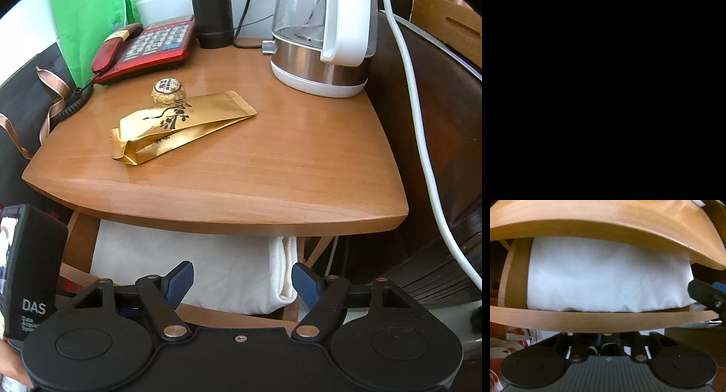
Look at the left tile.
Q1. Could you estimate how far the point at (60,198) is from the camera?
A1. 184 mm

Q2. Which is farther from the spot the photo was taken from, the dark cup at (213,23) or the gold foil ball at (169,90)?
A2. the dark cup

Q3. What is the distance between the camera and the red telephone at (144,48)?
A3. 272 mm

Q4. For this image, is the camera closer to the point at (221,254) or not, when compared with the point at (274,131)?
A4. no

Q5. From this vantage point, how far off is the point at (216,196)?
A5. 167 mm

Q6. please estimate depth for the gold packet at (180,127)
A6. 179 mm

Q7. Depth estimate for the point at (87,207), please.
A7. 177 mm

